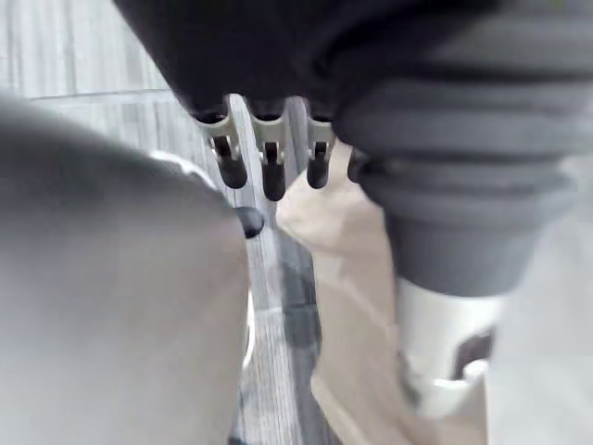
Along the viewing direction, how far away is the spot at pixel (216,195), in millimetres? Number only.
147
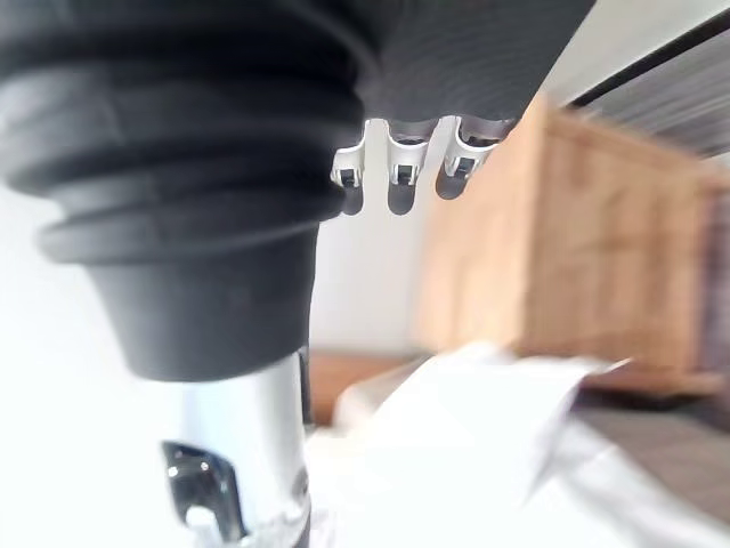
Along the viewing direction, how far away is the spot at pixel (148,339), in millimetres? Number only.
58
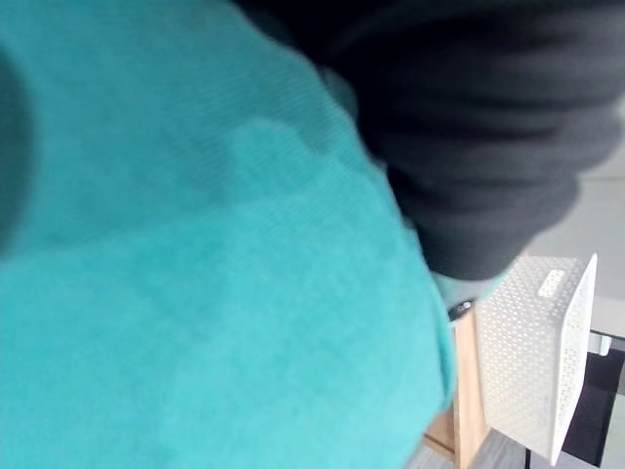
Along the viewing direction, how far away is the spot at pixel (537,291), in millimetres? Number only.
410
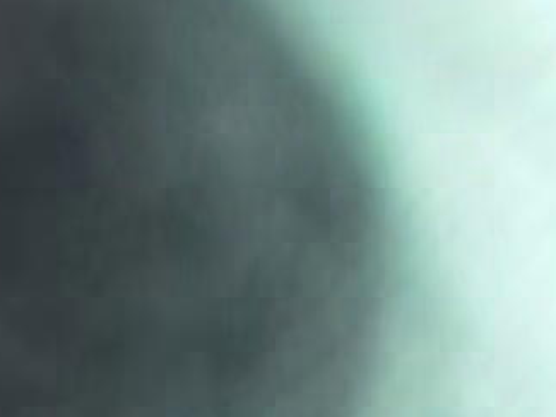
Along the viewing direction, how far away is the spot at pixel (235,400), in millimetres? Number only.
32
